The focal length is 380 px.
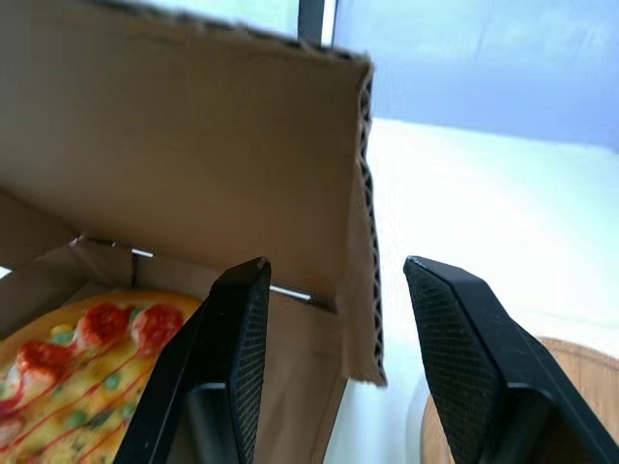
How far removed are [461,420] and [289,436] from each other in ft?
0.564

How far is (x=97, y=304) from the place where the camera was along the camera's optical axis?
25.4cm

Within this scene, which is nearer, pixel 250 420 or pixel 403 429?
pixel 250 420

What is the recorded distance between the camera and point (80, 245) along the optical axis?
24.8cm

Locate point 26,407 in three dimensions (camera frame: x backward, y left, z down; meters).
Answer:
(-0.202, 0.152, 0.092)

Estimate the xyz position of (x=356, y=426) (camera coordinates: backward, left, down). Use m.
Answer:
(-0.217, -0.026, 0.110)

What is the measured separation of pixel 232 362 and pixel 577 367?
286 mm

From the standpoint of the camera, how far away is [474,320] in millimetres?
65

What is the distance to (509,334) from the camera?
0.207ft

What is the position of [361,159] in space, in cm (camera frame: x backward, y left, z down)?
(-8.3, -1.1, -1.6)

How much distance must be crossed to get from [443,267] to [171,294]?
7.91 inches

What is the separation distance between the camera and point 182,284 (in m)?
0.241

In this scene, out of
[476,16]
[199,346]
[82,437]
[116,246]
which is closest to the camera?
[199,346]

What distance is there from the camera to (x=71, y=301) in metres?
0.253

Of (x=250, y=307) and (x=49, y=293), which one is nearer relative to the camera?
(x=250, y=307)

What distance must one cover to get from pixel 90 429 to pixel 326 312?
14.4cm

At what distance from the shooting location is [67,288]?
0.837 ft

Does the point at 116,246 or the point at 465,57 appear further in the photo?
the point at 465,57

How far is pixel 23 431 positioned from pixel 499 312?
0.238 m

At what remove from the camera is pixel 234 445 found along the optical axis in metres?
0.064

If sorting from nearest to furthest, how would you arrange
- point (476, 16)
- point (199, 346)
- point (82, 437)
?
point (199, 346) < point (82, 437) < point (476, 16)

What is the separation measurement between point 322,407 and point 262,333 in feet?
0.550

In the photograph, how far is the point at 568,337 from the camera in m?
0.287
